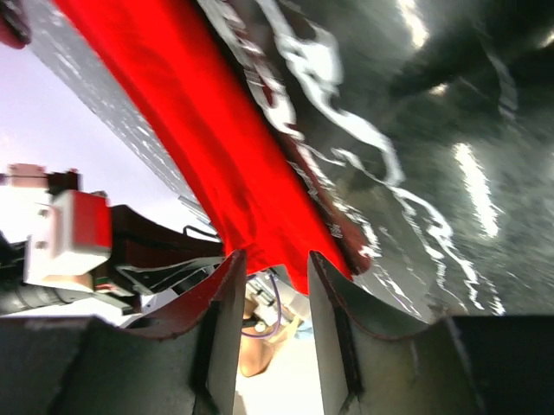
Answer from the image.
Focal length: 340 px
### is the spot at pixel x=335, y=399 behind the spot at pixel x=386, y=137 depth-wise
Reply YES or NO.
NO

### is the spot at pixel x=365, y=47 closer than 40 mm to the camera
Reply YES or NO.
NO

### Judging by depth only, is the spot at pixel x=235, y=68 nearer to the viewer than the spot at pixel x=495, y=356? Reply YES or NO.
NO

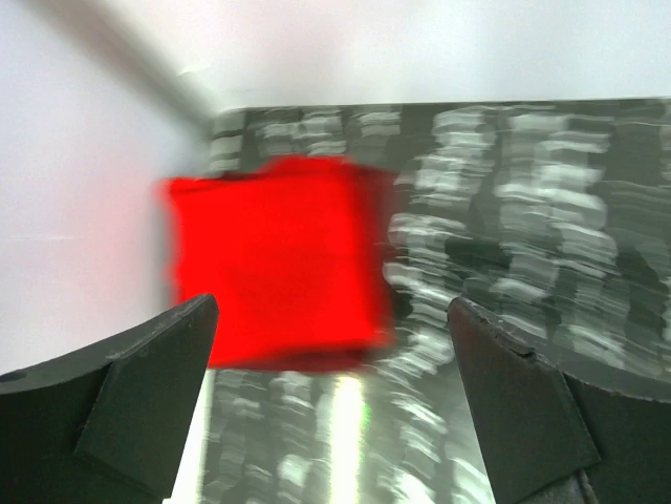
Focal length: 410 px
### is the spot at pixel x=498, y=393 behind the spot at pixel x=439, y=373 depth-wise
Reply YES or NO.
NO

### is the spot at pixel x=393, y=386 closer than 820 mm to the camera
Reply YES or NO.
YES

### Judging by depth only, is the spot at pixel x=466, y=331 nearer to the viewer than the spot at pixel x=30, y=98? Reply YES or NO.
YES

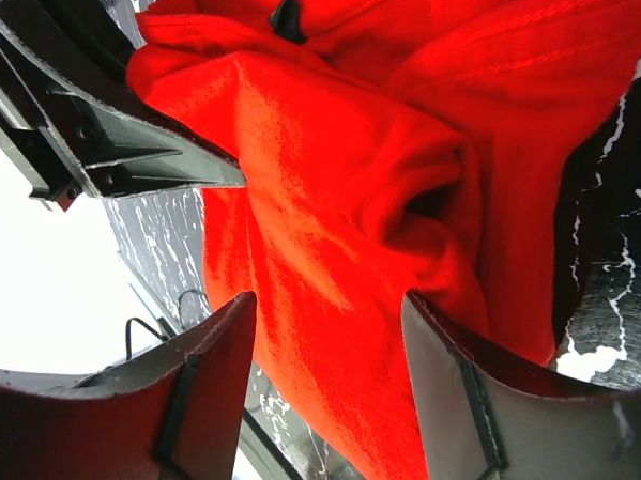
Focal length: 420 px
### is the spot at pixel x=54, y=67 behind the spot at pixel x=342, y=244 depth-wise
Reply YES or NO.
YES

### is the spot at pixel x=50, y=279 closer than 1000 mm to the camera
Reply YES or NO.
YES

### Judging by depth only, is the spot at pixel x=314, y=36 nearer to the viewer than the spot at pixel x=473, y=418? Reply YES or NO.
NO

